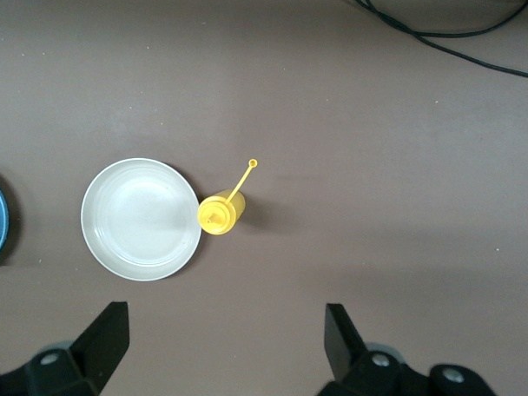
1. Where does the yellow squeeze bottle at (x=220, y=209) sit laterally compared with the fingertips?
Approximately 25 mm to the left.
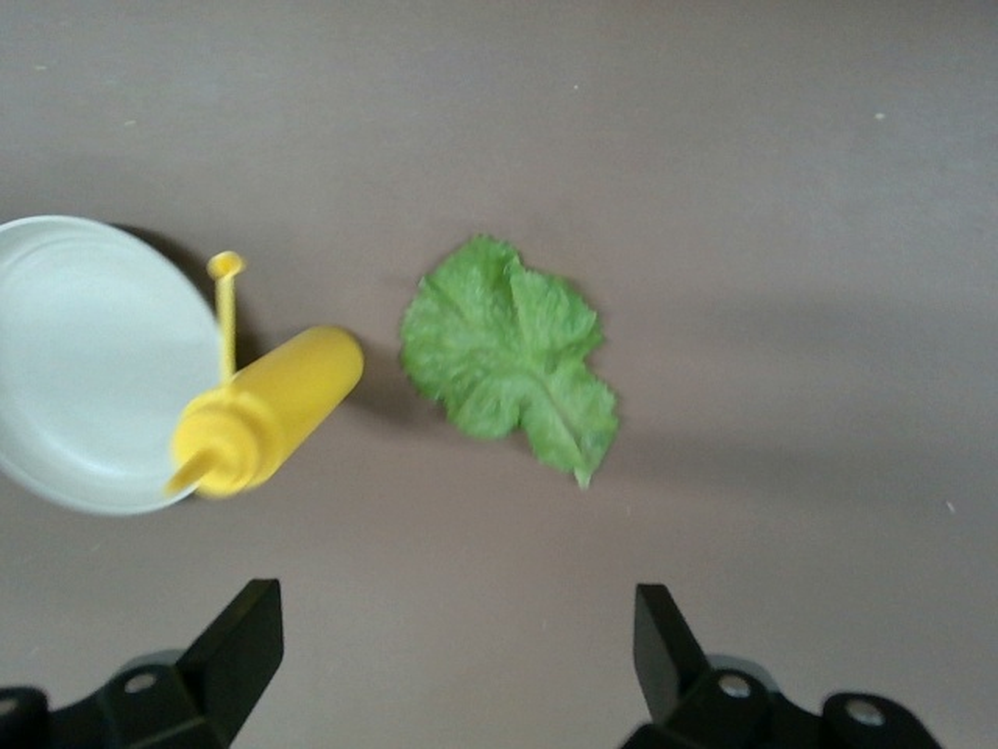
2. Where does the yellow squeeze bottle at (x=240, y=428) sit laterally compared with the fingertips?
Approximately 98 mm to the left.
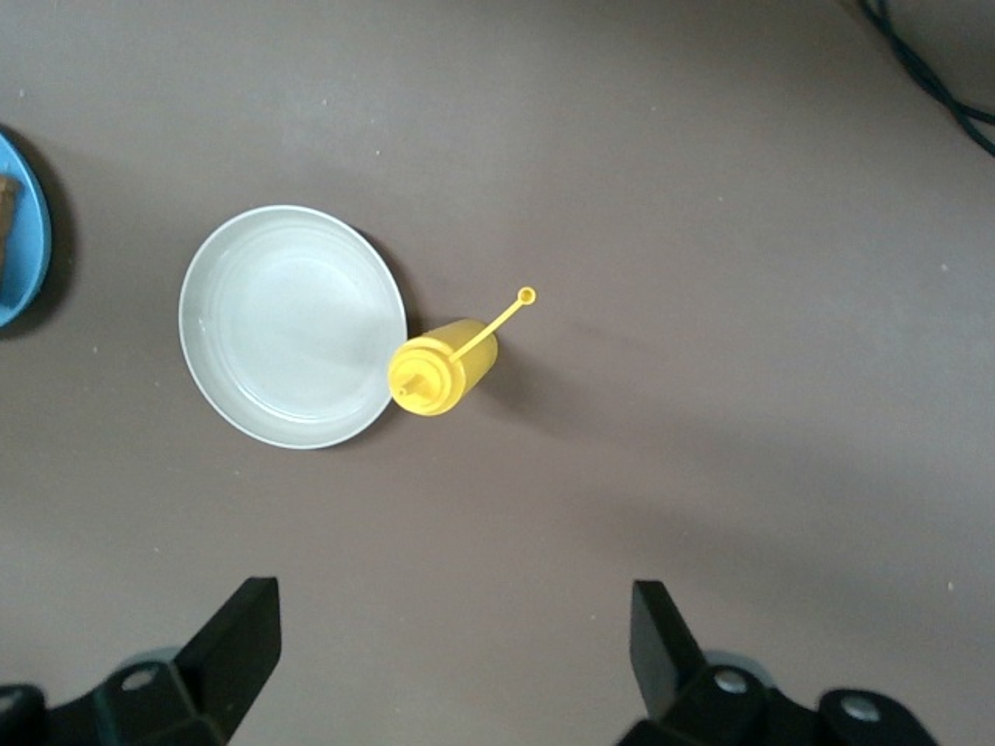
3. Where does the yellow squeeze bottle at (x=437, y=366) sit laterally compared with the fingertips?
Approximately 24 mm to the left.
